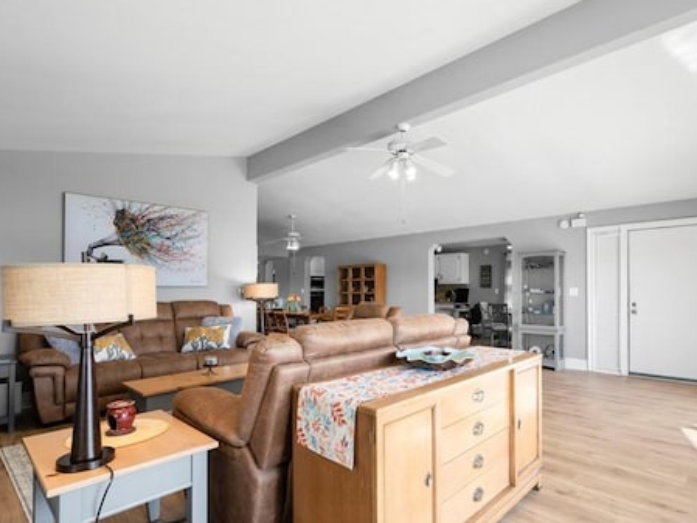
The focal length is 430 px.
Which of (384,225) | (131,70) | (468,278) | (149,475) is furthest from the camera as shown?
(468,278)

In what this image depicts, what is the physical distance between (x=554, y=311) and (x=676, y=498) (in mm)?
3860

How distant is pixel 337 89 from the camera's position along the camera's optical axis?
3484 millimetres

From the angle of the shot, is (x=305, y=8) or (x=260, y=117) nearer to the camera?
(x=305, y=8)

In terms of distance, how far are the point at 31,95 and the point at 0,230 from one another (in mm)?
1742

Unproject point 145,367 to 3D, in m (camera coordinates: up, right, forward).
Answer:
(-0.97, -1.83, 4.10)

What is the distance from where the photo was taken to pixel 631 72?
308cm

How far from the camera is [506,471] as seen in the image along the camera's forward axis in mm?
2123

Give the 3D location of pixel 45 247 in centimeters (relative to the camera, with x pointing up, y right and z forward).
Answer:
(12, -298, 464)

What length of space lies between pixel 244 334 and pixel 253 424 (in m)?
3.46

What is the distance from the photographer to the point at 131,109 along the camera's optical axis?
149 inches

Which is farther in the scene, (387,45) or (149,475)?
(387,45)

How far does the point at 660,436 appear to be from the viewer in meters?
3.10

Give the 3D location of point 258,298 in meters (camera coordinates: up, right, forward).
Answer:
(-0.50, -1.14, 5.72)

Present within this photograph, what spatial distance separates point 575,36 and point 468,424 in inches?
84.0

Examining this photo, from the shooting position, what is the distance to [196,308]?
5.24 metres

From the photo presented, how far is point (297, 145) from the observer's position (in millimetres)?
4796

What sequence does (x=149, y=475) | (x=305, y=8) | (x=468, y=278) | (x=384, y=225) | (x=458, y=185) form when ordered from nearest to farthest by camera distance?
(x=149, y=475) → (x=305, y=8) → (x=458, y=185) → (x=384, y=225) → (x=468, y=278)

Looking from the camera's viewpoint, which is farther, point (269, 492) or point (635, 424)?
point (635, 424)

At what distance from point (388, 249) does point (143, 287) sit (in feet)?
23.6

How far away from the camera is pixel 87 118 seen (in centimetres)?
393

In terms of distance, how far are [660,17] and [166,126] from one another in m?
3.91

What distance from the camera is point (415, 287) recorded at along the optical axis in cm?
811
